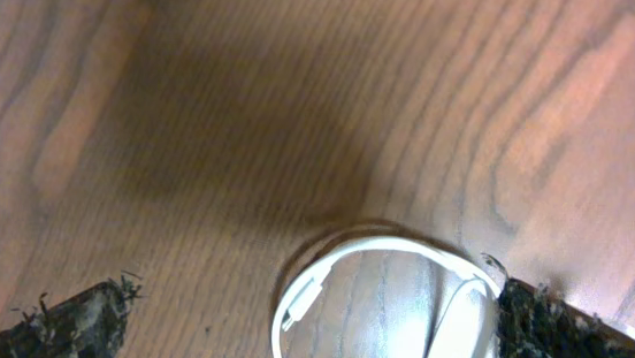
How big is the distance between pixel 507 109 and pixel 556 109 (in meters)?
0.019

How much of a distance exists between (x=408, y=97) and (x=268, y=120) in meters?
0.060

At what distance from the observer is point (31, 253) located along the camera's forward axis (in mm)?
167

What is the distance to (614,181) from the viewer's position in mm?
154

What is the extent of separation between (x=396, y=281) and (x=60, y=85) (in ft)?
0.575

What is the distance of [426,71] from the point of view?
0.521 feet

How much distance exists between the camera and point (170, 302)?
16.3 centimetres

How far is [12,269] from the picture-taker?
0.167 metres

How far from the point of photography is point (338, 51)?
0.161 metres

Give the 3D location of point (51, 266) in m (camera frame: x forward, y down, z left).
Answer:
(0.166, 0.041, 0.124)

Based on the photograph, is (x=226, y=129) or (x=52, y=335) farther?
(x=226, y=129)

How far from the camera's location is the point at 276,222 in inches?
6.33

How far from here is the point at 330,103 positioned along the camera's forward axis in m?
0.161

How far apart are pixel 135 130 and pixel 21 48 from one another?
69 millimetres

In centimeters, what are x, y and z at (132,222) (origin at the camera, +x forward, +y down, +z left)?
(16.4, 2.0, 8.3)

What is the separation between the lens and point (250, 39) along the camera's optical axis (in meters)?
0.163

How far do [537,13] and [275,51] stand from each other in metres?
0.109

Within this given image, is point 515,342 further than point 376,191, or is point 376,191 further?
point 376,191

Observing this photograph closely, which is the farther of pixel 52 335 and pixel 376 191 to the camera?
pixel 376 191

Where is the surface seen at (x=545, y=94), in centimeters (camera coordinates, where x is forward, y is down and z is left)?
(15.6, -3.4, -9.3)

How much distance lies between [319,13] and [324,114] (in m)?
0.044
